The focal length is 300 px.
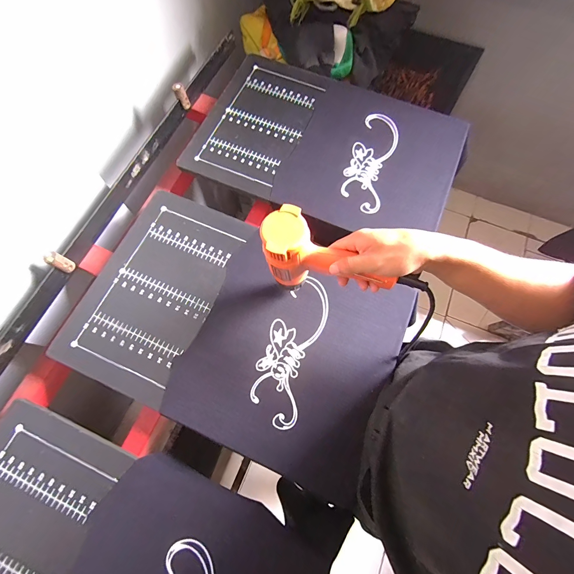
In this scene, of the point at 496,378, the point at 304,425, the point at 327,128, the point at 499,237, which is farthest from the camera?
the point at 499,237

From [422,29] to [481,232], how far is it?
1126 millimetres

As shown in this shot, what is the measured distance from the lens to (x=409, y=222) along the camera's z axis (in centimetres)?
65.6

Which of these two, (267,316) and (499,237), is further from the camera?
(499,237)

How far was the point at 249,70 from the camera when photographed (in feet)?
2.64

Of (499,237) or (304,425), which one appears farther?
(499,237)

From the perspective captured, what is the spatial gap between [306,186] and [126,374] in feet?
1.73

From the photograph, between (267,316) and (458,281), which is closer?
(458,281)

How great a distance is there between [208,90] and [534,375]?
0.90 m

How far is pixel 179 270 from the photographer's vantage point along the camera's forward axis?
0.61 metres

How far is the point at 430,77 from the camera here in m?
1.32

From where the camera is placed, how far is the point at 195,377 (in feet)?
1.78

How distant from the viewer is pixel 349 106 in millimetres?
769

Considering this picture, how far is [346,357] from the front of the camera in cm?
55.7

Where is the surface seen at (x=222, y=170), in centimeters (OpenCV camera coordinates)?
(-14.9, -27.0, 69.5)

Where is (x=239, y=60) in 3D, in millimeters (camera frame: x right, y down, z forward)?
(-135, -647, 855)

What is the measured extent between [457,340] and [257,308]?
4.440 ft

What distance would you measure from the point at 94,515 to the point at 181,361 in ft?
0.86

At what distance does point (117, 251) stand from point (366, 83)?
0.83 metres

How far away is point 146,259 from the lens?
0.61m

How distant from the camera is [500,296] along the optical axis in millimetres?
370

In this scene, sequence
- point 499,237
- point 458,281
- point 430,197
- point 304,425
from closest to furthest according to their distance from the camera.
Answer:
point 458,281 → point 304,425 → point 430,197 → point 499,237

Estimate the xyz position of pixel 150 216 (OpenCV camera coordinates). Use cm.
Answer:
(-29.8, -15.4, 65.1)
